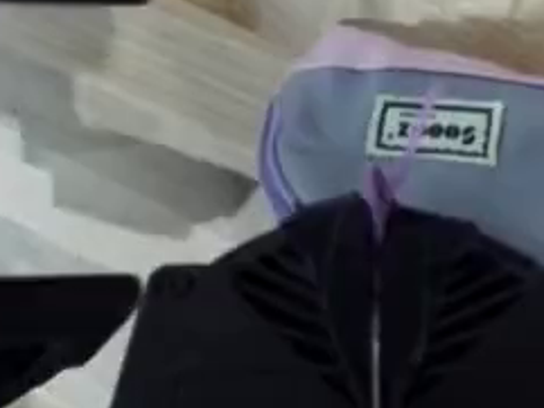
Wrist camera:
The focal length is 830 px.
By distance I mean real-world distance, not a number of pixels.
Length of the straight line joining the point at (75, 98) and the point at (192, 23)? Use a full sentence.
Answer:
Between the point at (75, 98) and the point at (192, 23), the distance is 2.6in.
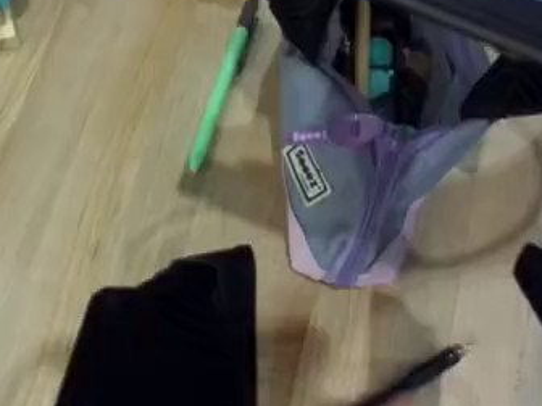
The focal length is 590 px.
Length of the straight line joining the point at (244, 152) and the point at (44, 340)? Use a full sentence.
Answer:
Between the point at (244, 152) and the point at (44, 340), the distance is 7.0in.
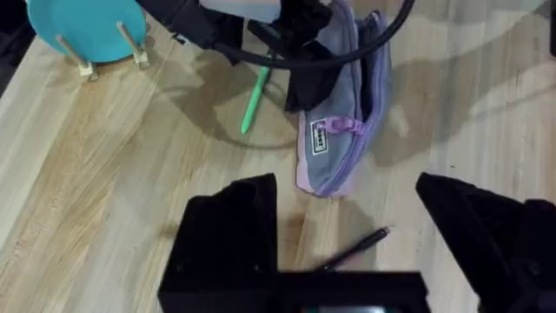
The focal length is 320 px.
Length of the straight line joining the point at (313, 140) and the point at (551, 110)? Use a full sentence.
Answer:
Between the point at (313, 140) and the point at (551, 110), the distance is 13.8in.
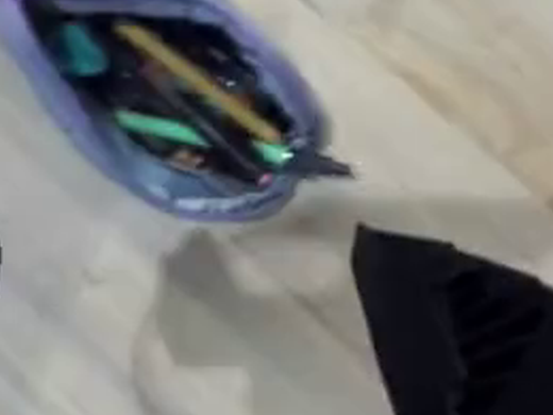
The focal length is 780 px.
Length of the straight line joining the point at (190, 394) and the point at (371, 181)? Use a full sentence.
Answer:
Between the point at (190, 394) and the point at (371, 181), the distance is 6.5in.
